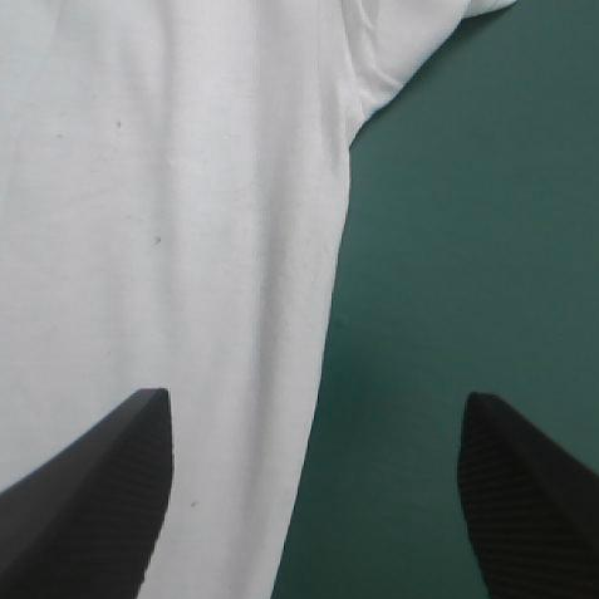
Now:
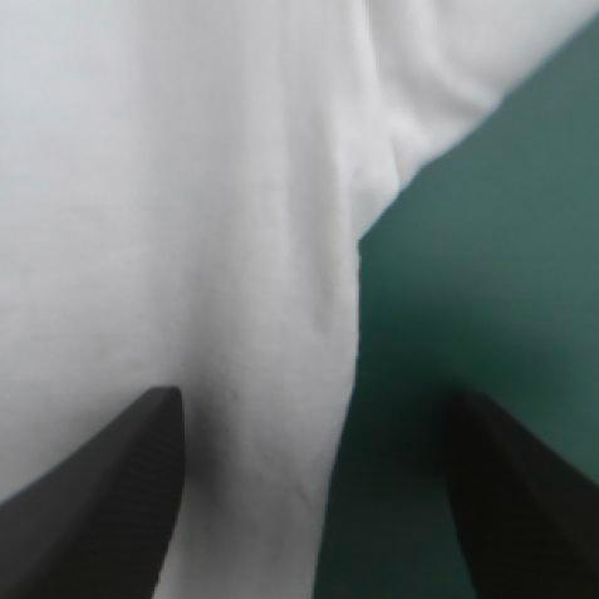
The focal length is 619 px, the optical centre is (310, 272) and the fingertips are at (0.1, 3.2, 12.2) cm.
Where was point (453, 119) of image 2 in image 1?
[384, 92]
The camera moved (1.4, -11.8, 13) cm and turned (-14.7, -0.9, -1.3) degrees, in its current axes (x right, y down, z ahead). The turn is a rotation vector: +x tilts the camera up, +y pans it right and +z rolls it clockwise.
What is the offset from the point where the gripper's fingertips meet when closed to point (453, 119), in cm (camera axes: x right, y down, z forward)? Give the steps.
Match in image 1: (384, 92)
Lens distortion: small
With the camera's turn undone = (384, 92) rotated by (14.7, 0.9, 1.3) degrees = (410, -97)
Disparity in y = -97 - 119 = -216 px
Pixels from centre = -97 - 272 = -369 px
Depth = (focal length · move down - pixels from centre · move ahead) / disparity = (619 · (-11.8) - (-369) · 13) / (-216) = (-7304.2 - (-4797)) / (-216) = -2507.2 / (-216) = 11.6 cm
Right of the camera = (x - centre x) · depth / focal length = (453 - 310) · 11.6 / 619 = 2.7 cm
Down from the camera = (y - centre y) · depth / focal length = (119 - 272) · 11.6 / 619 = -2.9 cm
Offset = (right, down, depth) - fingertips = (2.7, -2.9, 11.6) - (0.1, 3.2, 12.2) = (2.6, -6.1, -0.6) cm
Is that point where the fingertips would close? no
